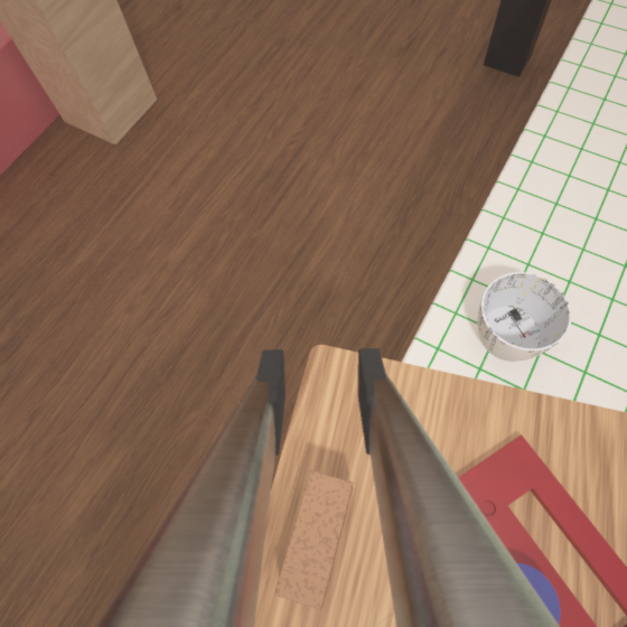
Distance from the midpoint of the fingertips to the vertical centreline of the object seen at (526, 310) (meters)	0.21 m
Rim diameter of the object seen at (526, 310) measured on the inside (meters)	0.07 m
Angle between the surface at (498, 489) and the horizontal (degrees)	0 degrees
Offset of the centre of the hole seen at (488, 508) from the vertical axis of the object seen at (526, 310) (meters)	0.16 m
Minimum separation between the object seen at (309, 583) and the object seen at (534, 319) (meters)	0.16 m
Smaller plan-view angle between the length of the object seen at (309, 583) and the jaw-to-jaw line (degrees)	73 degrees
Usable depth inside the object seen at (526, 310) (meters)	0.05 m
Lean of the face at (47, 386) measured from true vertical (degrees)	90 degrees
